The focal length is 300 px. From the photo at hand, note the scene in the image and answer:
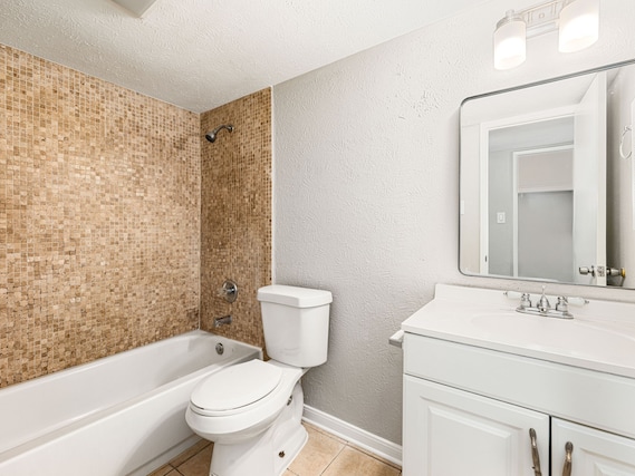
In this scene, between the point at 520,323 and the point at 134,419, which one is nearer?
the point at 520,323

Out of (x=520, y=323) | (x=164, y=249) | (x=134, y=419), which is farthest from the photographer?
(x=164, y=249)

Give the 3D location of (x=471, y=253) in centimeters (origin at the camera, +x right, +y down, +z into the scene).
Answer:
(68, 7, 130)

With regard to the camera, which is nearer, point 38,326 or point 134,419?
point 134,419

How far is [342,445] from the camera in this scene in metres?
1.61

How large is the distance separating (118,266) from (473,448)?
2.09 m

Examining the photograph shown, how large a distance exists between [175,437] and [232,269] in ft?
3.34

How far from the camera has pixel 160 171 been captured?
214 cm

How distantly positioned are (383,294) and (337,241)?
39cm

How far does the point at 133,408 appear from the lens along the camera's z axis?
4.39 ft

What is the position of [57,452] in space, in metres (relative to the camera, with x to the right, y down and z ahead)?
(-0.99, 0.81, 1.14)

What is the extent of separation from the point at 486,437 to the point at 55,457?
1.53 metres

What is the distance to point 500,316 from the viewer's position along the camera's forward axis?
112cm

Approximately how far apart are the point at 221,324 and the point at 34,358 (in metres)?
0.99

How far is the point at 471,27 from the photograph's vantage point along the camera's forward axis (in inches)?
50.2

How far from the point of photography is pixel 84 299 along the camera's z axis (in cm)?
178

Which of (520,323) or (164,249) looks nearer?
(520,323)

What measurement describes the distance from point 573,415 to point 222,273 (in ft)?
6.59

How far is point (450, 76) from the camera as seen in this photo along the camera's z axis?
1337mm

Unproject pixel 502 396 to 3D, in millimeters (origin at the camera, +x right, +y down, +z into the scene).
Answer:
(532, 455, 845)

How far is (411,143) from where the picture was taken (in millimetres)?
1440

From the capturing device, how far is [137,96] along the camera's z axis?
6.60 feet

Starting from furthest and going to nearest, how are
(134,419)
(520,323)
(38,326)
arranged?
(38,326) > (134,419) > (520,323)
